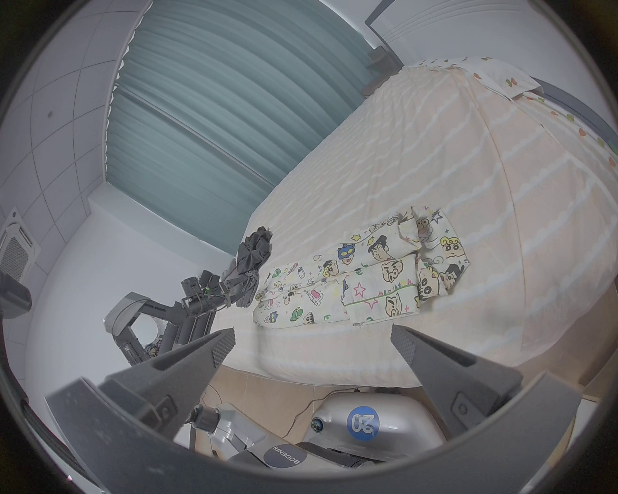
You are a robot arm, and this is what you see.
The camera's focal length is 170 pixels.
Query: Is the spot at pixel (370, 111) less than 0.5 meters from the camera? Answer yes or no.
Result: no
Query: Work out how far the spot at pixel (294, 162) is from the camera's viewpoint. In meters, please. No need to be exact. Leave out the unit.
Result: 1.69
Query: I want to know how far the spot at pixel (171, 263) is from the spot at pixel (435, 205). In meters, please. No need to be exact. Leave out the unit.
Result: 3.09
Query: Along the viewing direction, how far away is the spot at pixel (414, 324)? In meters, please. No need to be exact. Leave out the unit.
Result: 0.22
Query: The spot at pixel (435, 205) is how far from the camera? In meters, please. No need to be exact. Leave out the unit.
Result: 0.27
